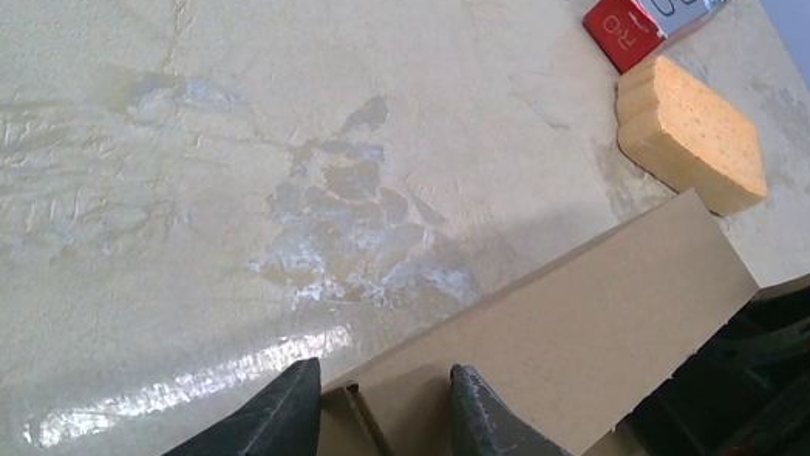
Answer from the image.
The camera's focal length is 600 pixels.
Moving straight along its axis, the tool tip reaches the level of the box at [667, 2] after 33 cm.
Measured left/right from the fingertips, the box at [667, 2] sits 18 cm to the right.
